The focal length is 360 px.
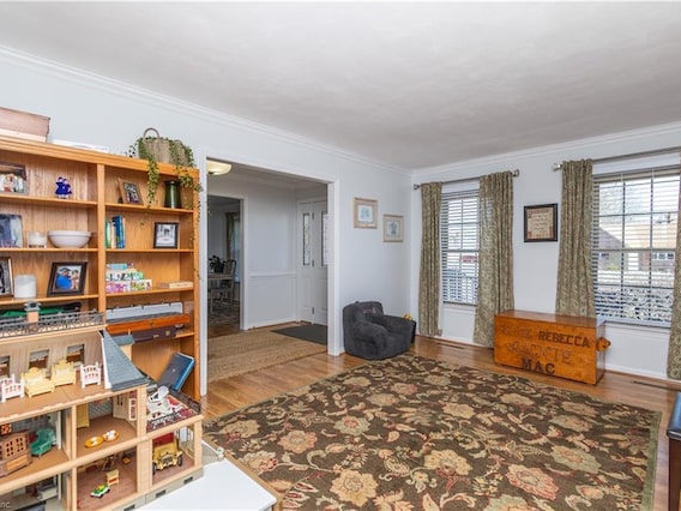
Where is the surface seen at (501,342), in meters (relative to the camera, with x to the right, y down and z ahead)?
(1.88, 1.01, 4.13)

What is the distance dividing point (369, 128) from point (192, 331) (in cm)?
258

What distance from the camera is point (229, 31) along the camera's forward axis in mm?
2130

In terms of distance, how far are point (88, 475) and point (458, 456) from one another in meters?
2.02

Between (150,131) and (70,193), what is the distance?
82 cm

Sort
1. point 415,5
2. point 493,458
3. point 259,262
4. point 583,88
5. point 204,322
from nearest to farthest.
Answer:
point 415,5
point 493,458
point 583,88
point 204,322
point 259,262

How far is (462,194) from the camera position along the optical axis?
5.28 meters

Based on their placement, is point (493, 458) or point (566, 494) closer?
point (566, 494)

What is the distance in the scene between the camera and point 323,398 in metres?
3.25

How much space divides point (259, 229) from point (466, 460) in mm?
4959

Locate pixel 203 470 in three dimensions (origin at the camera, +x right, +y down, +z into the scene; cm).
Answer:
(-48, 76, 130)

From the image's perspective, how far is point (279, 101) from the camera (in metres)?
3.11

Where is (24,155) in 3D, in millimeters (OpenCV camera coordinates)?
(-2021, -641, 2401)

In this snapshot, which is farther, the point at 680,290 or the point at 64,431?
the point at 680,290

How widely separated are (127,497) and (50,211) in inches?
85.6

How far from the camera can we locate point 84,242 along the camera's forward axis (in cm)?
249

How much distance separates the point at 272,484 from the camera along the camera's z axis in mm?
2094

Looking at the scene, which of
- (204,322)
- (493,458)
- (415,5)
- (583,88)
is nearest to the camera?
(415,5)

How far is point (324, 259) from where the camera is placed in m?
6.50

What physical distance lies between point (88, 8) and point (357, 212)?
11.2 feet

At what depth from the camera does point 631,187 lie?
386cm

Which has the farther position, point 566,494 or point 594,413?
point 594,413

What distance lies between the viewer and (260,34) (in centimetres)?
214
